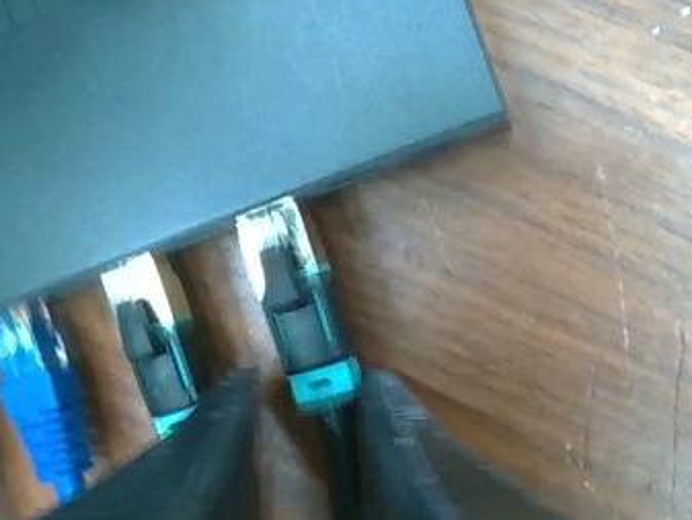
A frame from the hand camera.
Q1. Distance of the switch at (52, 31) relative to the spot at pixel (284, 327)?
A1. I'd say 6.3 centimeters.

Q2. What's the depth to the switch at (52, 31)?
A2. I'd say 13.4 centimeters.

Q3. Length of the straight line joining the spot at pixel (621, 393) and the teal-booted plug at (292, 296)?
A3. They're about 5.9 centimeters apart.

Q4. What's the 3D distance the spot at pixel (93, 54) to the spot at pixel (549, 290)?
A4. I get 8.7 centimeters.

